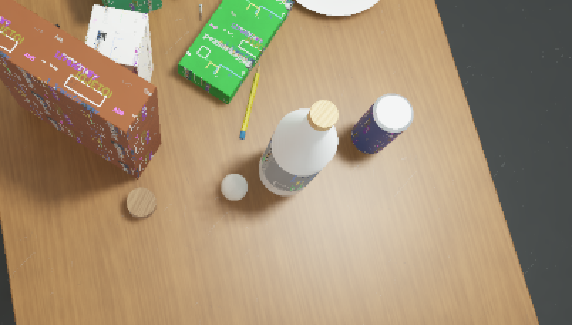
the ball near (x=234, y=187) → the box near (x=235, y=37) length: 21.8 centimetres.
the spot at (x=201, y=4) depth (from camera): 113.2 centimetres.
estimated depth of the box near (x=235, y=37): 108.9 centimetres.
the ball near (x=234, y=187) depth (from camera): 105.0 centimetres.
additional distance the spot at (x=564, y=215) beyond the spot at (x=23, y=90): 106.3 centimetres.
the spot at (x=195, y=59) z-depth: 107.4 centimetres.
